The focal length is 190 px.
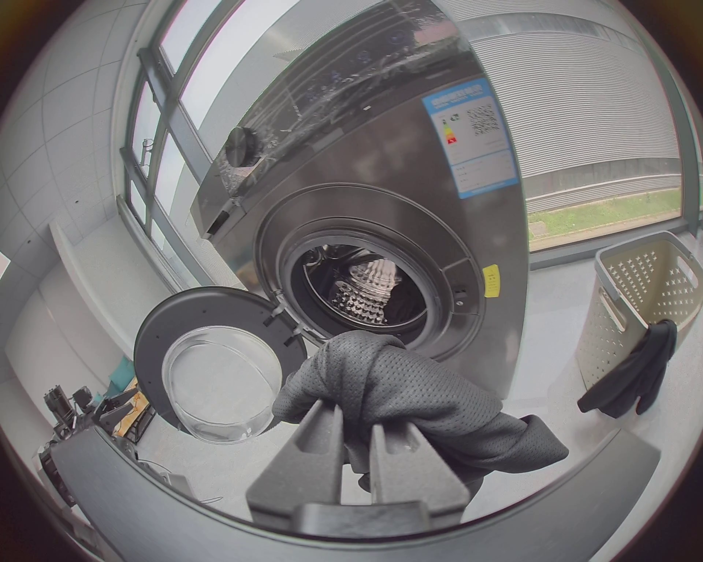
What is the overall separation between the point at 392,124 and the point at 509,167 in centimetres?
12.5

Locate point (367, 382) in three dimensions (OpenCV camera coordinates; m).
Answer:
(0.006, 0.041, 0.070)

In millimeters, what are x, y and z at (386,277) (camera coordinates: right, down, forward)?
(123, -11, 682)

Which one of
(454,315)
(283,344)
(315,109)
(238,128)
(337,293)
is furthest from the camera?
(337,293)

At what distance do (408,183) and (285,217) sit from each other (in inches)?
7.60

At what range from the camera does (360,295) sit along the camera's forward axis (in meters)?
0.709

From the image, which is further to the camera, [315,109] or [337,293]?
[337,293]

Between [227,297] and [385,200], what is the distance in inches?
14.67

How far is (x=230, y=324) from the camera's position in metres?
0.380

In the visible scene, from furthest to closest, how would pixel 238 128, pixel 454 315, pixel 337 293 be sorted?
pixel 337 293, pixel 454 315, pixel 238 128

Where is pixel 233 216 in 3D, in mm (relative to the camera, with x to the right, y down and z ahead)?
(-223, -121, 313)

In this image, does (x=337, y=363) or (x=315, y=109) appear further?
(x=315, y=109)

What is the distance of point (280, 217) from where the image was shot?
0.288m

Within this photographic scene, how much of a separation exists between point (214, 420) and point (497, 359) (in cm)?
70.1

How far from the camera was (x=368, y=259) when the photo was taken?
25.56 inches

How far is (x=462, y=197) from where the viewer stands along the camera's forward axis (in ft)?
0.578

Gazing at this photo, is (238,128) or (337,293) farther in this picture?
(337,293)

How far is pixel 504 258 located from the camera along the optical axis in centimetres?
19.6

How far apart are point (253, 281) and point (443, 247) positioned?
0.424 metres

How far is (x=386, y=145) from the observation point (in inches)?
6.70

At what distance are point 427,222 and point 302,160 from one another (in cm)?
17.1

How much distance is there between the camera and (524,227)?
164mm

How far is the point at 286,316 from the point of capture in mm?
465
